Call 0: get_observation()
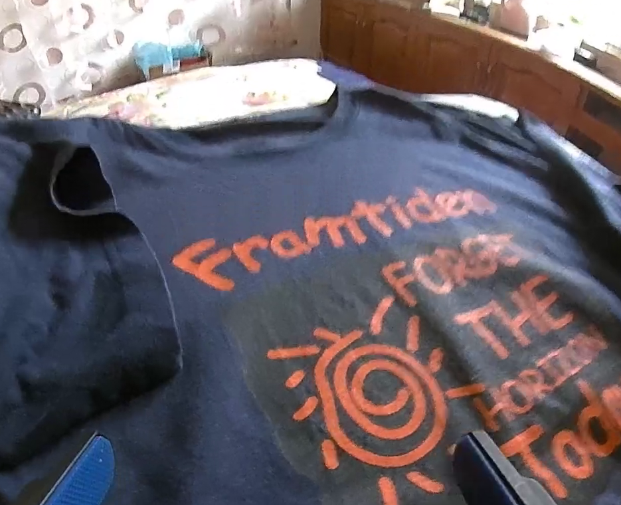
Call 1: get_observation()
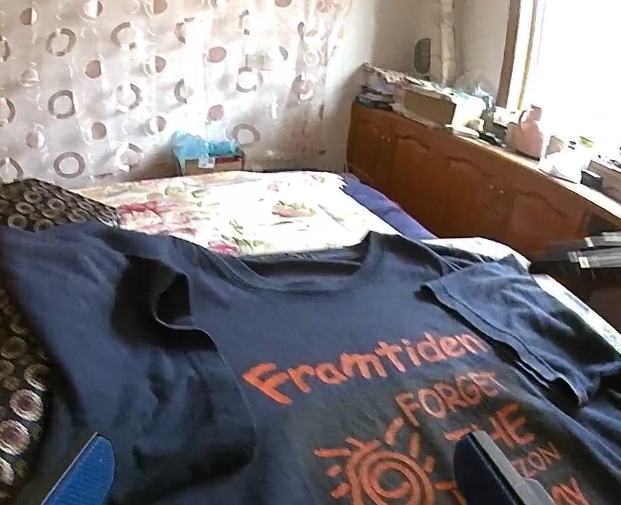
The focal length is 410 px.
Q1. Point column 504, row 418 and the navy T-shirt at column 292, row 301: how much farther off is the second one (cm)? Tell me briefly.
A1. By about 9.0 centimetres.

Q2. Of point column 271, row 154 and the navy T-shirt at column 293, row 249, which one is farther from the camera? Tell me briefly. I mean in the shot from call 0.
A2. Point column 271, row 154 is more distant.

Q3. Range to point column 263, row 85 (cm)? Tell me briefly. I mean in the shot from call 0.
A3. Approximately 113.3 centimetres.

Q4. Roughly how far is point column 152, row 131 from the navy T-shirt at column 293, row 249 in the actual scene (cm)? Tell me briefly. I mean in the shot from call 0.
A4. Roughly 15.0 centimetres.

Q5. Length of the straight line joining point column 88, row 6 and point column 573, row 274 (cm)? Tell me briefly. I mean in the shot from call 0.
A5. It's about 195.1 centimetres.

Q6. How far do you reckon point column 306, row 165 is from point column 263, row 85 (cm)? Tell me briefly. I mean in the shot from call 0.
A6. approx 98.3 centimetres

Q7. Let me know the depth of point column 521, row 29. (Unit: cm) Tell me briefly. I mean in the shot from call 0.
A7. I'd say 130.0 centimetres.

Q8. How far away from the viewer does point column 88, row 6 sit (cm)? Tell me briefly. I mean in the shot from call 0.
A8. It's about 137.0 centimetres away.

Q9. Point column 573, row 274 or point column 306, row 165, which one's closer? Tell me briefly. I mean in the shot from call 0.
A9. Point column 573, row 274 is the nearer one.

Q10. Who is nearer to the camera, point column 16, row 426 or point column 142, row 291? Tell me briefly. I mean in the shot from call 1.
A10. Point column 16, row 426 is nearer the lens.

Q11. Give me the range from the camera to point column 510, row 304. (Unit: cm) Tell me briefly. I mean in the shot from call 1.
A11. Point column 510, row 304 sits about 36.5 centimetres away.

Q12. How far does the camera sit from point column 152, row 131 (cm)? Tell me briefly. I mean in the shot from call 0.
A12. Close to 26.7 centimetres.

